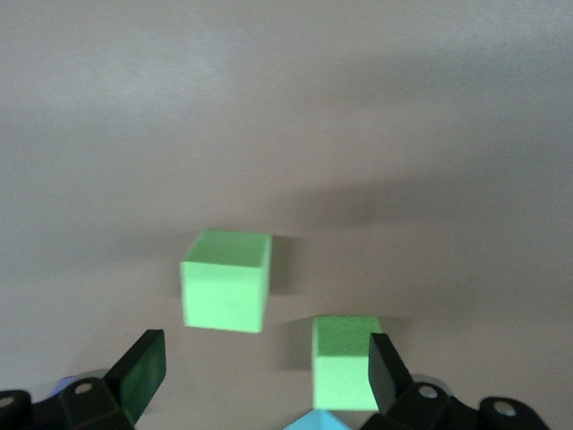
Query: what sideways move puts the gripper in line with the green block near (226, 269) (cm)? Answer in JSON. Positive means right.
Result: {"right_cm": -3.6}
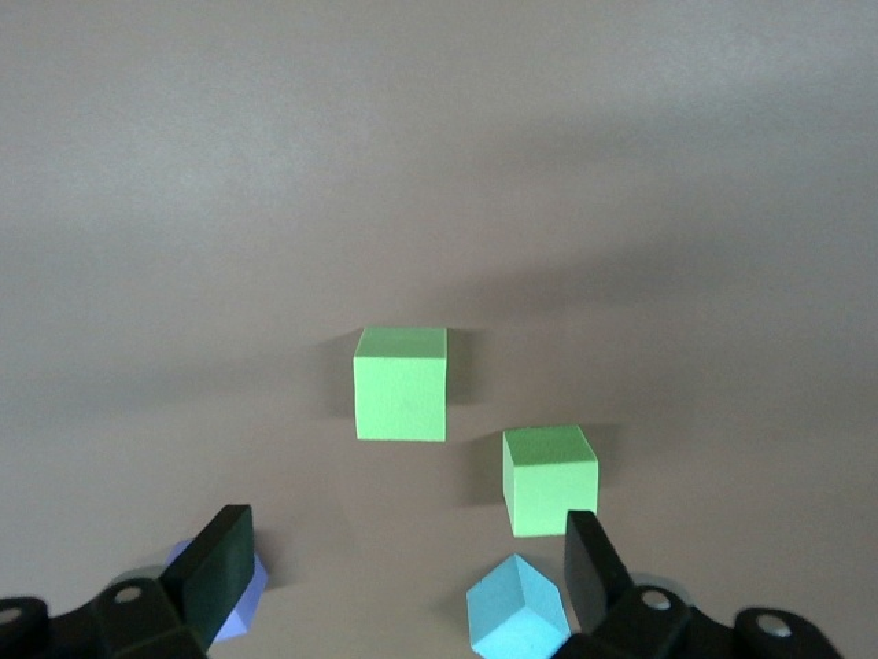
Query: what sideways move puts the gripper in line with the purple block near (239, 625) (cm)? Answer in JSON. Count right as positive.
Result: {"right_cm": -14.9}
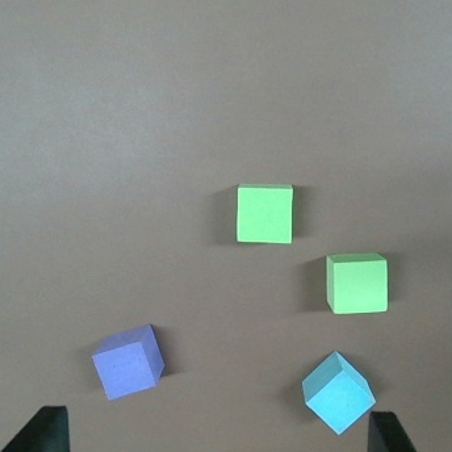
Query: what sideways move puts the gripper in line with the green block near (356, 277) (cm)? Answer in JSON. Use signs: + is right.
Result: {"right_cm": 12.8}
